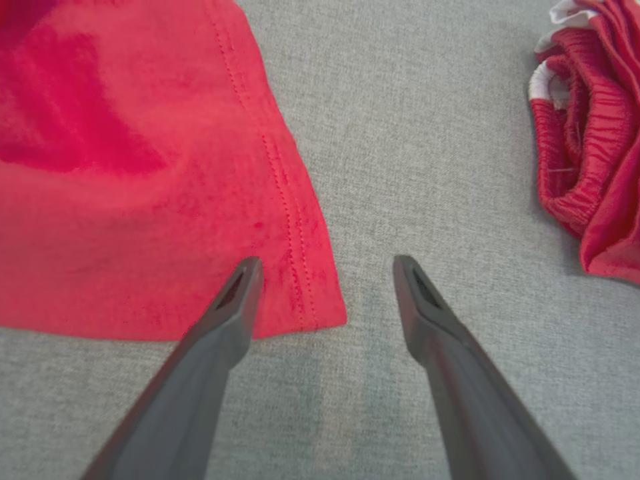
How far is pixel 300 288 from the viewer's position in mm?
122

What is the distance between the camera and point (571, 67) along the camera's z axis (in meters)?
0.165

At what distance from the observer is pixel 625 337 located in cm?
16.0

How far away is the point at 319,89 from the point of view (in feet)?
0.508

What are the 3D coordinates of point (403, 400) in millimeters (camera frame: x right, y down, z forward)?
(33, 63, 129)

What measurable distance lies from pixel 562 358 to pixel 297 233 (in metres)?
0.134

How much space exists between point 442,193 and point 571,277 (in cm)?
7.7

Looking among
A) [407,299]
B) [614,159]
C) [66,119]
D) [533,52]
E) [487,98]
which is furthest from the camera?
[533,52]

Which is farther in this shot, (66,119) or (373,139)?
(373,139)

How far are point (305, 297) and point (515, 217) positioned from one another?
4.43 inches

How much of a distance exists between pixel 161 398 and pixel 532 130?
0.692ft

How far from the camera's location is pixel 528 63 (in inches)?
7.84

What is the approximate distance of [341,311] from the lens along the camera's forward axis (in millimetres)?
125

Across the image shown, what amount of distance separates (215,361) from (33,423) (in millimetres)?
83

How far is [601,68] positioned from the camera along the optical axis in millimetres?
151

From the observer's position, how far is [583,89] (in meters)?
0.159

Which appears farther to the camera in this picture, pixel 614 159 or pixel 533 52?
pixel 533 52

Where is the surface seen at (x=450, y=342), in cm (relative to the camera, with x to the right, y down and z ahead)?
(2.9, 2.3, 7.4)

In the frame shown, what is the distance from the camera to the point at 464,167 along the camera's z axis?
0.533ft

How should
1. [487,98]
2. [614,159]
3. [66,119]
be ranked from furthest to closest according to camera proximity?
[487,98] → [614,159] → [66,119]

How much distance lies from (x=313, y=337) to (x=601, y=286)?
0.488ft

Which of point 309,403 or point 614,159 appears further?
point 614,159

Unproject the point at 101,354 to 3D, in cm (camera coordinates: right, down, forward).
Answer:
(-7.5, 3.9, 11.0)
